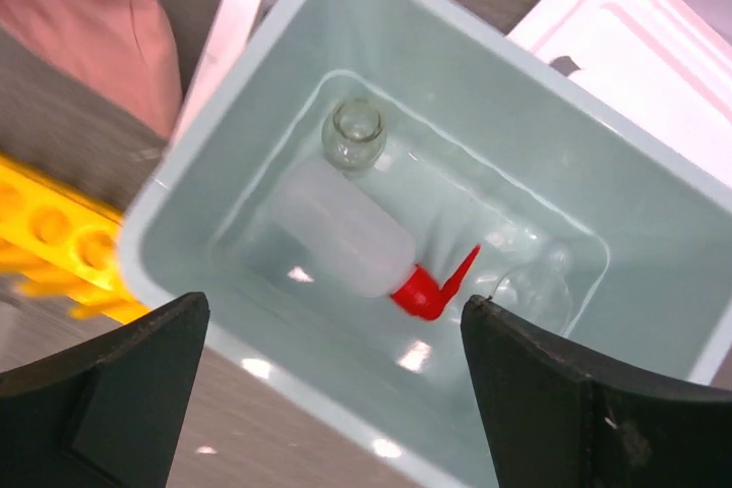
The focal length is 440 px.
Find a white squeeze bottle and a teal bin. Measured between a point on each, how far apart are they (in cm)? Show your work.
White squeeze bottle: pixel (324, 212), depth ≈ 31.0 cm
Teal bin: pixel (516, 168), depth ≈ 31.3 cm
Offset in the image plane ≈ 14.1 cm
Depth offset = 31.3 - 31.0 = 0.3 cm
Straight-line distance = √(offset in the image plane² + depth offset²) = √(14.1² + 0.3²) = 14.1 cm
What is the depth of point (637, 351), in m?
0.256
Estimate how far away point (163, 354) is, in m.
0.113
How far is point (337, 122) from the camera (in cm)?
28.8
